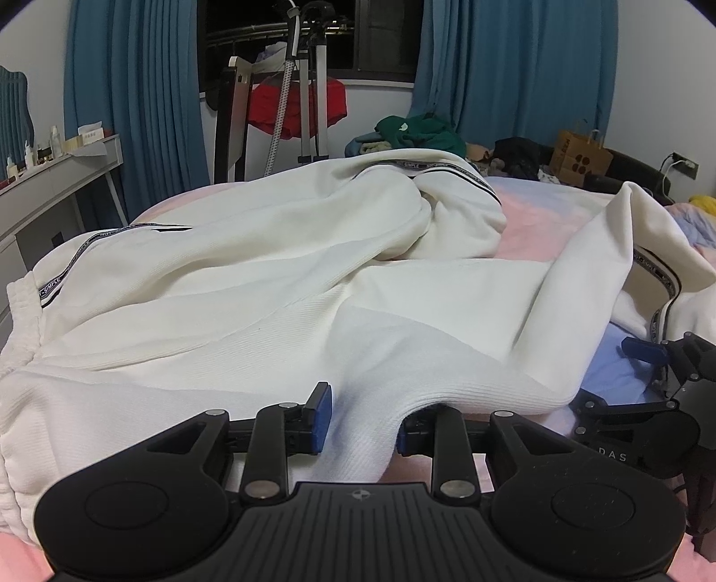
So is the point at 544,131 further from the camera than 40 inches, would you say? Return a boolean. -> True
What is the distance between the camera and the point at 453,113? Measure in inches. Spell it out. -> Sixty-one inches.
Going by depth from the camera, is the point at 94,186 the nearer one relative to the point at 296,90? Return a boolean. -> False
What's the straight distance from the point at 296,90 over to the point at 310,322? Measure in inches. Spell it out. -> Forty-seven inches.
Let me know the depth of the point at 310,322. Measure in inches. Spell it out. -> Eight inches.
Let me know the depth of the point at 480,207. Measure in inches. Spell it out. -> Fourteen inches.
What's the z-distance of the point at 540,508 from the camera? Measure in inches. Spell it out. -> Two inches.
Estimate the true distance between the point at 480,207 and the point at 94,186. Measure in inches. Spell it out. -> Eighty-three inches.
